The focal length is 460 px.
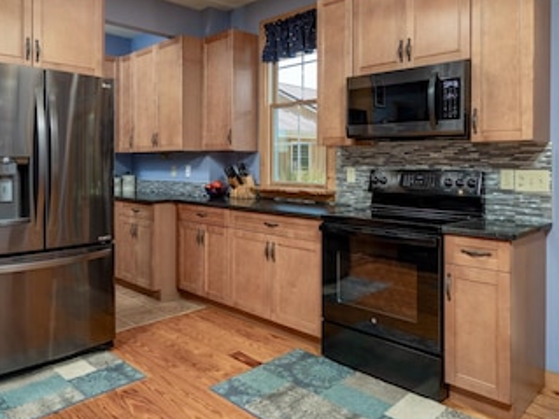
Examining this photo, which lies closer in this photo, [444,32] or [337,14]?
[444,32]

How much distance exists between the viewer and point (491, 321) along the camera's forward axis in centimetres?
239

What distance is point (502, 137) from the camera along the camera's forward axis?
8.42ft

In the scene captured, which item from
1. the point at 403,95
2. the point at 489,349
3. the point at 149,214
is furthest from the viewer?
the point at 149,214

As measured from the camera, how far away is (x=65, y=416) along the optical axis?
2.31 meters

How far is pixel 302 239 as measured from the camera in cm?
317

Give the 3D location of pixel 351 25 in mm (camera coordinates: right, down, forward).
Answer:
(482, -1266, 3080)

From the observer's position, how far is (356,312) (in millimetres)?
2861

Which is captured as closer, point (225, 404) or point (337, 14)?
point (225, 404)

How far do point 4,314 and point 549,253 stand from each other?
3.08m

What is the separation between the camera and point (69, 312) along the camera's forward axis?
9.32 feet

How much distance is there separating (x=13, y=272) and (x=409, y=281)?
221 centimetres

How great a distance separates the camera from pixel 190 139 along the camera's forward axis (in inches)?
170

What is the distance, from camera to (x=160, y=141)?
4.44 metres

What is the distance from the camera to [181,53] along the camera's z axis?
4.18 m

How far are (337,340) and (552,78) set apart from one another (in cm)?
197

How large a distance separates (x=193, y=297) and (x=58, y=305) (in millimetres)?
1483

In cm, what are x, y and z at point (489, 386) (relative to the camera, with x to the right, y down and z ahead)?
(100, 84, 243)

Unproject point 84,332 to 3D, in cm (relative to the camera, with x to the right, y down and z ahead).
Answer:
(-124, 76, 292)

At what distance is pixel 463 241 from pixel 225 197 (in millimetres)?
2356

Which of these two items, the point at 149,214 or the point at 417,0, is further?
the point at 149,214

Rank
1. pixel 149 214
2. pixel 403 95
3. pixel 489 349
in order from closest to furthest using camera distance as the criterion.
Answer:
pixel 489 349 < pixel 403 95 < pixel 149 214

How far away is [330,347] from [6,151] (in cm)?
226
